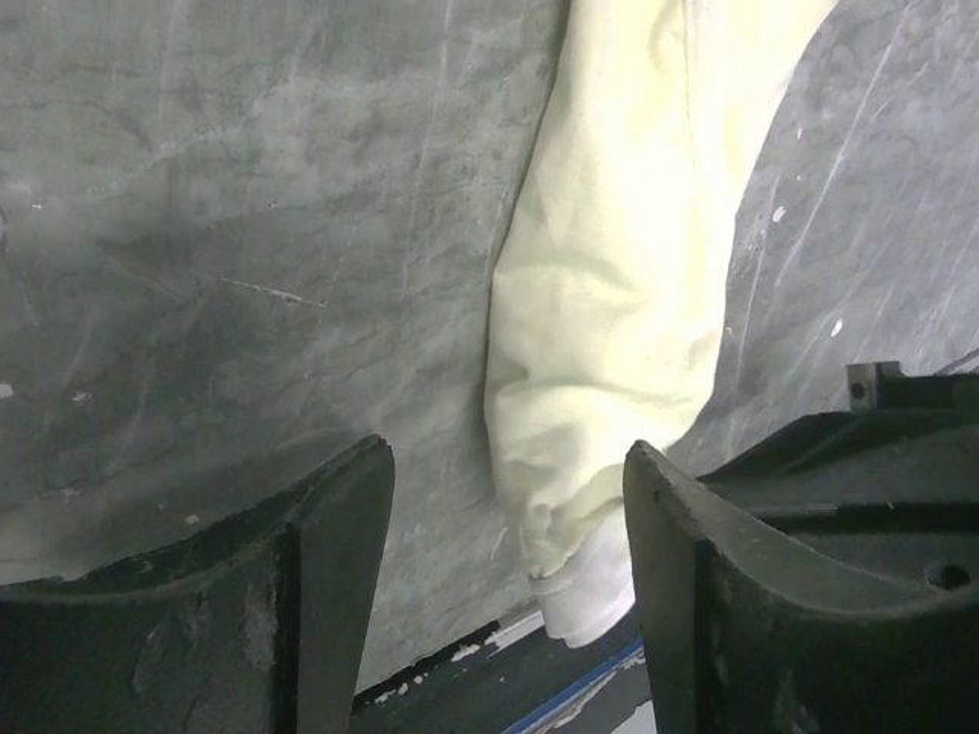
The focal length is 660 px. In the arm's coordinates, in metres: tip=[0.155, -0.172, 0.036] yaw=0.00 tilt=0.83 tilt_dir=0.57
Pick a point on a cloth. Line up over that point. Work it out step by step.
Cloth: pixel (675, 68)
Spot straight below the gripper: (432, 400)
Error right in the image ≈ 0.063 m
Error up in the image ≈ 0.076 m
Image right, in the arm's axes = (cos(yaw), sin(yaw)) = (cos(0.00), sin(0.00)) = (1.000, 0.000)
Image up, in the arm's axes = (-sin(yaw), cos(yaw)) = (0.000, 1.000)
Move = error right × image right + error up × image up = 0.063 × (1.000, 0.000) + 0.076 × (0.000, 1.000) = (0.063, 0.076) m
New position = tip + move = (0.155, -0.172) + (0.063, 0.076) = (0.218, -0.096) m
Distance to move = √(0.063² + 0.076²) = 0.099 m
Lined up to begin with (within 0.02 m)? 0.099 ≥ 0.02, so no
